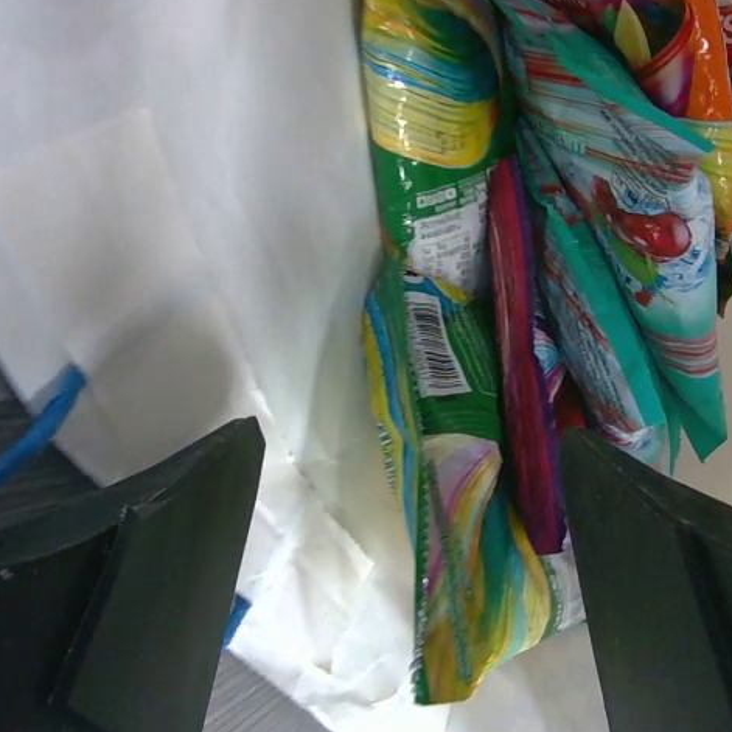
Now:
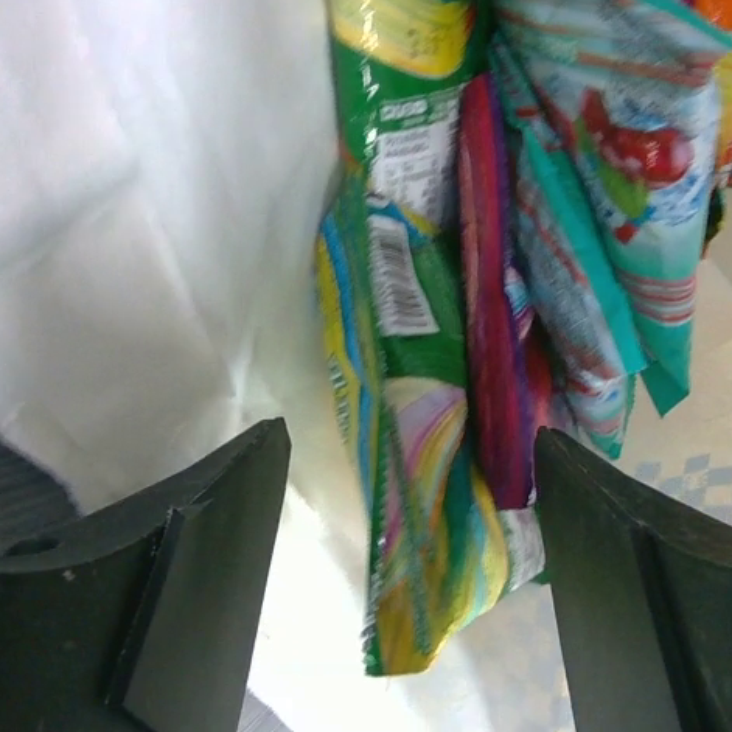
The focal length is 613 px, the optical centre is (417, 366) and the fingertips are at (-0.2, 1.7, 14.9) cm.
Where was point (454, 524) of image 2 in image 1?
[490, 564]
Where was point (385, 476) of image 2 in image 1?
[426, 522]
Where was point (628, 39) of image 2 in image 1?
[625, 140]
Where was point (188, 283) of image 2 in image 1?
[252, 362]
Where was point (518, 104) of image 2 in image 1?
[542, 182]
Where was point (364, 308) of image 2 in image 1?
[403, 374]
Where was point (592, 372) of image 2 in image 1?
[617, 425]
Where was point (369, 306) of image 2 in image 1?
[407, 372]
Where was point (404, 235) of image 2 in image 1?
[438, 306]
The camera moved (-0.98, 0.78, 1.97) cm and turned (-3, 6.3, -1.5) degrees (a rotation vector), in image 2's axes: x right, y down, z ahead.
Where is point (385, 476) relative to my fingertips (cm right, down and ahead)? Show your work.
Same point in image 1: (426, 522)
Lens distortion: small
Without the rotation = (426, 522) rotated by (3, -6.3, 1.5) degrees = (355, 488)
Shift in x = 355 - 385 = -30 px
Pixels from centre = 355 - 417 = -62 px
Depth = (focal length · move right - pixels from centre · move ahead) / shift = (613 · (-0.98) - (-62) · 1.97) / (-30) = (-600.74 - (-122.14)) / (-30) = -478.6 / (-30) = 16.0 cm
Right of the camera = (x - centre x) · depth / focal length = (385 - 417) · 16.0 / 613 = -0.8 cm
Down from the camera = (y - centre y) · depth / focal length = (476 - 366) · 16.0 / 613 = 2.9 cm
Offset = (right, down, depth) - fingertips = (-0.8, 2.9, 16.0) - (-0.2, 1.7, 14.9) = (-0.6, 1.2, 1.1) cm
Between the fingers? maybe
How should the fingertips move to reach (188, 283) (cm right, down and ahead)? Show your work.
Same point in image 1: (252, 362)
Lens distortion: small
Without the rotation = (252, 362) rotated by (3, -6.3, 1.5) degrees = (177, 324)
Shift in y = 324 - 283 = 41 px
Pixels from centre = 324 - 366 = -42 px
Depth = (focal length · move down - pixels from centre · move ahead) / shift = (613 · 0.78 - (-42) · 1.97) / 41 = (478.14 - (-82.74)) / 41 = 560.88 / 41 = 13.7 cm
Right of the camera = (x - centre x) · depth / focal length = (188 - 417) · 13.7 / 613 = -5.1 cm
Down from the camera = (y - centre y) · depth / focal length = (283 - 366) · 13.7 / 613 = -1.9 cm
Offset = (right, down, depth) - fingertips = (-5.1, -1.9, 13.7) - (-0.2, 1.7, 14.9) = (-4.9, -3.6, -1.2) cm
Between the fingers? no
